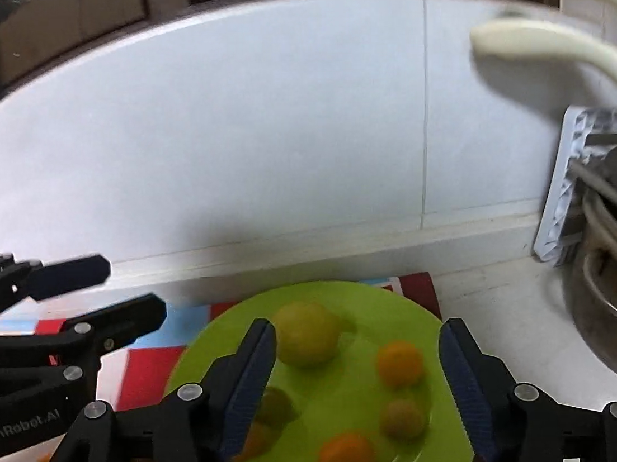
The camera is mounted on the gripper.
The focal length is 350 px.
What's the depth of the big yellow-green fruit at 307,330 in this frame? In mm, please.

The distance from the camera to the big yellow-green fruit at 307,330 is 231 mm.

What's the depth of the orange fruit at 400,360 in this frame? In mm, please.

The distance from the camera to the orange fruit at 400,360 is 216 mm.

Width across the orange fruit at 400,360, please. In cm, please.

The width of the orange fruit at 400,360 is 3.2 cm.

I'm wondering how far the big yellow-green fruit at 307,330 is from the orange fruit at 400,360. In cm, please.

The actual distance between the orange fruit at 400,360 and the big yellow-green fruit at 307,330 is close to 6.8 cm.

